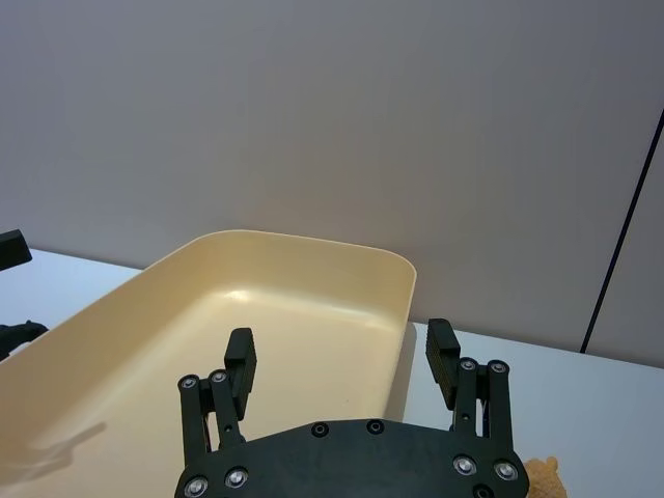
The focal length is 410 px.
<question>Work out which of the point at (476, 43) and the tan toy near (541, 472) is closer to the camera.</question>
<answer>the tan toy near (541, 472)</answer>
<question>Work out which of the point at (27, 67) and the point at (258, 361) is closer to the camera.</question>
<answer>the point at (258, 361)</answer>
<question>Work out which of the point at (59, 137) and the point at (413, 139) is closer to the camera.</question>
<answer>the point at (413, 139)</answer>
